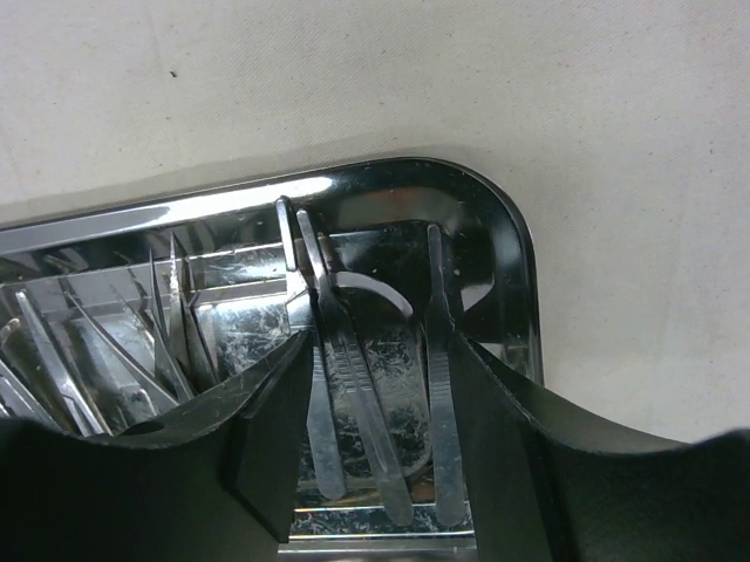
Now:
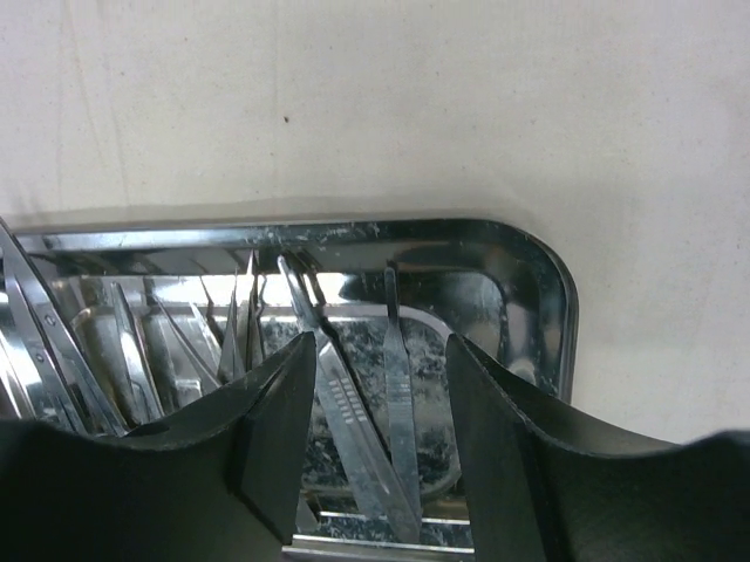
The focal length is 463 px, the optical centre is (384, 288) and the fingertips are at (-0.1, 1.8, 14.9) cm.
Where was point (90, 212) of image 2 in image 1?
out of view
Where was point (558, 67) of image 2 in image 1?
out of view
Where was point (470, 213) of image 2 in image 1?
[395, 153]
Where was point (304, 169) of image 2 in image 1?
[206, 130]
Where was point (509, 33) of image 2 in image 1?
out of view
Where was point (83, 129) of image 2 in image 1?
out of view
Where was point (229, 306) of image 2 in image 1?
[158, 297]
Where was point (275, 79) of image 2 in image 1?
[152, 27]
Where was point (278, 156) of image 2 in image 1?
[174, 119]
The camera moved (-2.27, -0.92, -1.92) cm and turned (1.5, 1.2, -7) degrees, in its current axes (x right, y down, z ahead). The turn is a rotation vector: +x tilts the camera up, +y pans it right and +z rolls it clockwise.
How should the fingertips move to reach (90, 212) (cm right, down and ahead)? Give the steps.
Match in image 1: out of view, so can't triangulate
Depth by eye ~ 17.2 cm
Right of the camera ~ -11.1 cm
Down from the camera ~ -2.9 cm
Offset = (right, down, depth) - fingertips = (-11.1, -2.9, 17.2) - (-0.1, 1.8, 14.9) = (-11.0, -4.7, 2.3) cm
If I closed now, would that point be between the fingertips? no
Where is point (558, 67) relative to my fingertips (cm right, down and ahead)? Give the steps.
Match in image 1: out of view, so can't triangulate
Depth by eye ~ 13.1 cm
Right of the camera = (x - centre x) * depth / focal length = (558 - 384) * 13.1 / 463 = 4.9 cm
Down from the camera = (y - centre y) * depth / focal length = (67 - 288) * 13.1 / 463 = -6.3 cm
Offset = (right, down, depth) - fingertips = (4.9, -6.3, 13.1) - (-0.1, 1.8, 14.9) = (5.0, -8.1, -1.8) cm
If I closed now, would that point be between the fingertips? no
